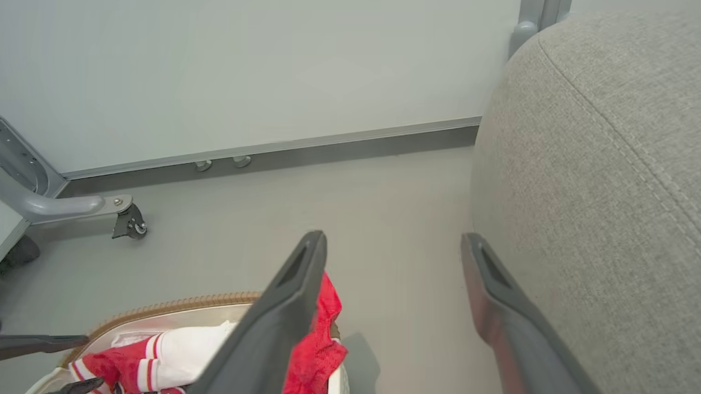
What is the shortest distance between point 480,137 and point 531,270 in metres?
0.18

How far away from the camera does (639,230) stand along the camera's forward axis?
0.14 meters

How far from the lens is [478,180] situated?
34.8 centimetres

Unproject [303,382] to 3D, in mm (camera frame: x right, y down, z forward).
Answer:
(-42, 165, 285)

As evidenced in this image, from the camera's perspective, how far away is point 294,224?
643mm

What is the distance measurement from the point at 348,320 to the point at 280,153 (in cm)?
47.2

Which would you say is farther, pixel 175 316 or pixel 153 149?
pixel 153 149

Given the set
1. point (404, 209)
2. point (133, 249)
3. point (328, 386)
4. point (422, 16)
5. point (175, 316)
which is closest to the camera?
point (328, 386)

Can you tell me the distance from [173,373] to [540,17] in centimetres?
67.8

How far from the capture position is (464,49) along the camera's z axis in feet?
1.84

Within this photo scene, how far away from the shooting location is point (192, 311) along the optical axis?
0.38m

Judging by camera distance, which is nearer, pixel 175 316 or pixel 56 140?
pixel 175 316

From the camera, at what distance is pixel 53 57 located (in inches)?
24.32

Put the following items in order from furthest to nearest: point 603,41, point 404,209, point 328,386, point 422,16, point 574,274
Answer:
point 404,209 → point 422,16 → point 328,386 → point 603,41 → point 574,274

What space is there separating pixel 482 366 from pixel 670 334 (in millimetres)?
314

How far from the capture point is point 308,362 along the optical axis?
0.904 ft

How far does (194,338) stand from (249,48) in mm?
452

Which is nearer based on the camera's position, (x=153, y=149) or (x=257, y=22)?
(x=257, y=22)

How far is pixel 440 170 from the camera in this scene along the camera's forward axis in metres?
0.67

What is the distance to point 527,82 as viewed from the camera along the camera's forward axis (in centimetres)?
26.5

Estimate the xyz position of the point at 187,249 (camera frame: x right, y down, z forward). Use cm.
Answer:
(-30.6, 10.1, 65.4)

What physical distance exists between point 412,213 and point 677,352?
0.49m

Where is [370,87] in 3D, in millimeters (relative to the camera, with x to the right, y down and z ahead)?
(38, -190, 614)
